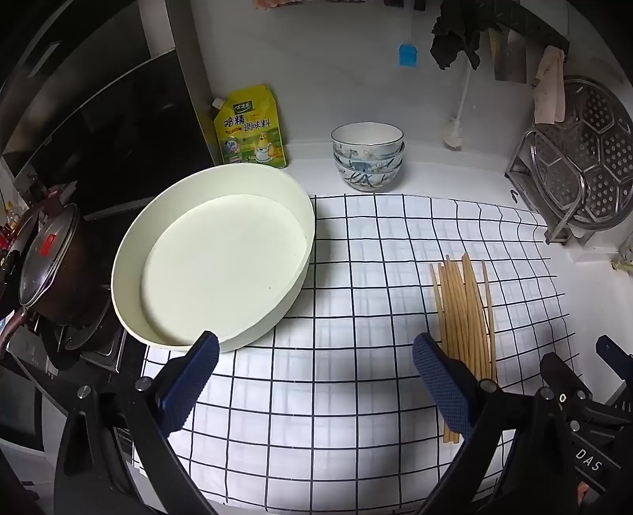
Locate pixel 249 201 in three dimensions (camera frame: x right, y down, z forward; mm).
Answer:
(-107, -104, 371)

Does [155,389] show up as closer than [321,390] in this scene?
Yes

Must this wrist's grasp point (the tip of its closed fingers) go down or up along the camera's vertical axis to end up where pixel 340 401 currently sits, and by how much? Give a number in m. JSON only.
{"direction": "down", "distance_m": 0.112}

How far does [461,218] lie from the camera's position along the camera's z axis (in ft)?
1.142

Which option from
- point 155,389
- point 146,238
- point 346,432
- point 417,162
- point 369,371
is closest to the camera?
point 155,389

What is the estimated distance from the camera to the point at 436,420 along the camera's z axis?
209 millimetres

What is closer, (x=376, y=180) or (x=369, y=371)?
(x=369, y=371)

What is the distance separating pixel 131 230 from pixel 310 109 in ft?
1.227

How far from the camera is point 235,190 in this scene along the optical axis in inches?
14.83

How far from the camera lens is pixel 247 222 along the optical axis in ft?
1.139

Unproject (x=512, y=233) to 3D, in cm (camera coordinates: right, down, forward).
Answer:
(36.0, -5.9, 33.4)

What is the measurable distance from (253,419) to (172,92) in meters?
0.476

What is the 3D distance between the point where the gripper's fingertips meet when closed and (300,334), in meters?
0.155

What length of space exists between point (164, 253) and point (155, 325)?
0.394 feet

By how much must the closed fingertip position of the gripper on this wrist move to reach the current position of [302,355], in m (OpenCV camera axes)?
(-0.016, 0.068, 0.134)

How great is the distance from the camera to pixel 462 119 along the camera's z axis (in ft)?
1.196

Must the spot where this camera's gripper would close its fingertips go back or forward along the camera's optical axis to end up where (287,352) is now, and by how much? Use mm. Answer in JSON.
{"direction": "forward", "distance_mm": 136}

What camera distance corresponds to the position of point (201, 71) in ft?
0.942

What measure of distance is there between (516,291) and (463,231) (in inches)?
5.29

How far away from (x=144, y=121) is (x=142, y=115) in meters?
0.013

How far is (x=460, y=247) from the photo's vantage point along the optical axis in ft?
1.089

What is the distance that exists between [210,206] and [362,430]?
0.391m

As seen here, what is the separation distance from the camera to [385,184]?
1.242 feet

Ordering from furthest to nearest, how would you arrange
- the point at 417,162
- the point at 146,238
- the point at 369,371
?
1. the point at 417,162
2. the point at 146,238
3. the point at 369,371

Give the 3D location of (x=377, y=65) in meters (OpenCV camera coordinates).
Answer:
(0.106, -0.347, 0.305)

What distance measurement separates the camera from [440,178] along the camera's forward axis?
0.429 metres

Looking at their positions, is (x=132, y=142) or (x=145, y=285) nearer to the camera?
(x=145, y=285)
